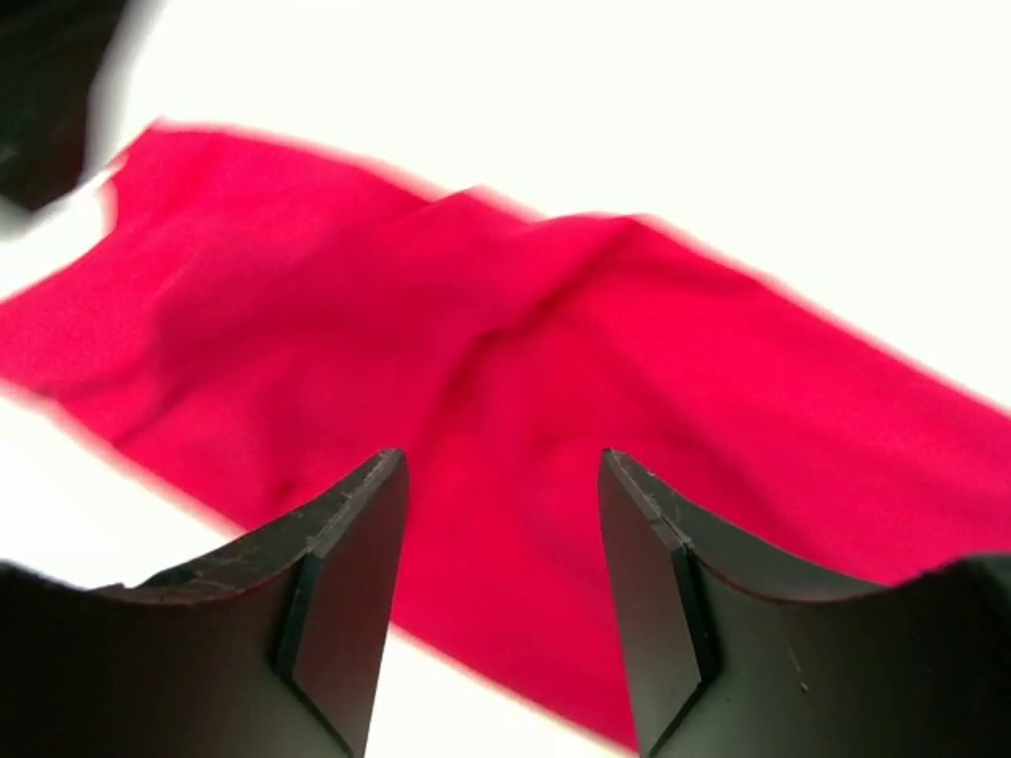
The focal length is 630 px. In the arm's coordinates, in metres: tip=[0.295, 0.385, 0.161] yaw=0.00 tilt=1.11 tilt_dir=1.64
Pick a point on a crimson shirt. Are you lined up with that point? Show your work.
Crimson shirt: at (474, 348)
Spot straight below the gripper: (557, 499)
Error right in the image ≈ -0.040 m
Error up in the image ≈ 0.077 m
Image right, in the arm's axes = (cos(yaw), sin(yaw)) = (cos(0.00), sin(0.00)) = (1.000, 0.000)
Image up, in the arm's axes = (-sin(yaw), cos(yaw)) = (0.000, 1.000)
Move = error right * image right + error up * image up = -0.040 * (1.000, 0.000) + 0.077 * (0.000, 1.000) = (-0.040, 0.077) m
Target = tip + move = (0.295, 0.385) + (-0.040, 0.077) = (0.255, 0.462) m
Distance to move = sqrt((-0.040)^2 + 0.077^2) = 0.087 m
Lined up (within 0.02 m)? 0.087 >= 0.02, so no
